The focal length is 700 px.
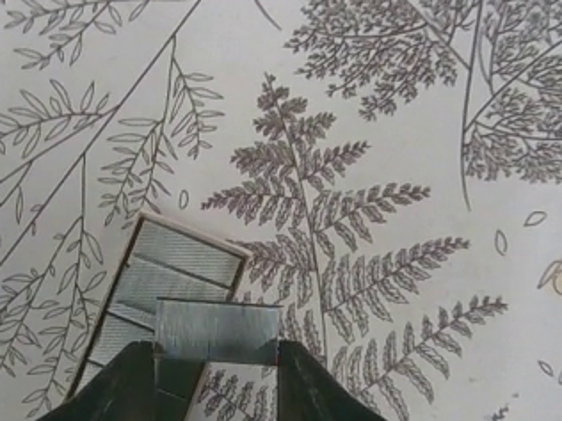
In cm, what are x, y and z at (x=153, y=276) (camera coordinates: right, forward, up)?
(-3.3, 17.9, -1.7)

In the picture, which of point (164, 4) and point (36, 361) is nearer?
point (36, 361)

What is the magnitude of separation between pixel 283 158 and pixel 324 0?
0.046m

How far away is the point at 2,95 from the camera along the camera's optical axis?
0.180 metres

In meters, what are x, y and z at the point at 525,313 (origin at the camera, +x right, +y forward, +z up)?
(0.067, 0.196, -0.029)

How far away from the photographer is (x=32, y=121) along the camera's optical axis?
18.0 centimetres

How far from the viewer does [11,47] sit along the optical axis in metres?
0.182

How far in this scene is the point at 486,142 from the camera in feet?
0.662

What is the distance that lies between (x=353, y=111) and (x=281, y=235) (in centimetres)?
4.0

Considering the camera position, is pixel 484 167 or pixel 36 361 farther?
pixel 484 167

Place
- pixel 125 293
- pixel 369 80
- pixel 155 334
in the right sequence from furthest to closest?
1. pixel 369 80
2. pixel 125 293
3. pixel 155 334

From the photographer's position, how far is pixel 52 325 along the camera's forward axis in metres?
0.173

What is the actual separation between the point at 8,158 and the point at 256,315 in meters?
0.078

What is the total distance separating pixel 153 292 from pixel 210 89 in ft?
0.185

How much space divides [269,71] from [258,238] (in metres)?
0.046

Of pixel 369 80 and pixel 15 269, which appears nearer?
pixel 15 269

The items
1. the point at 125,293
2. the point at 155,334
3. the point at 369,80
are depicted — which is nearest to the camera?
the point at 155,334

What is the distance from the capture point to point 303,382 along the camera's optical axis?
0.374 feet

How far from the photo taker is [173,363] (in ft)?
0.576

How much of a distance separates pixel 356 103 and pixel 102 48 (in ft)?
0.230

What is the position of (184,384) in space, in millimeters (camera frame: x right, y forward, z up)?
(-25, 175, -45)

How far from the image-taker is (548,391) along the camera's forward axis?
19.4 cm

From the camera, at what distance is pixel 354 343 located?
0.186 metres
